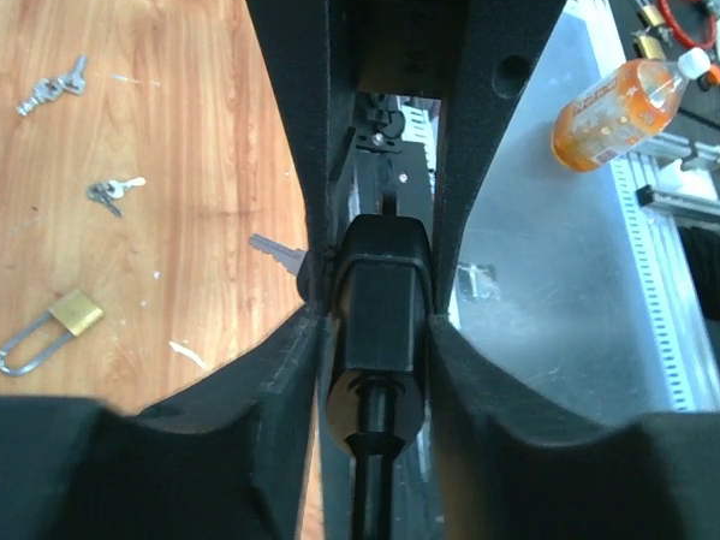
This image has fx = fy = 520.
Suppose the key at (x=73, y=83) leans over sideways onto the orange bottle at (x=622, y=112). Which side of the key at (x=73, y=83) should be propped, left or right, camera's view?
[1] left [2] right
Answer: 2
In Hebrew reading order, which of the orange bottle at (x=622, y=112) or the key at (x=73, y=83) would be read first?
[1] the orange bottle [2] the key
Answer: 1
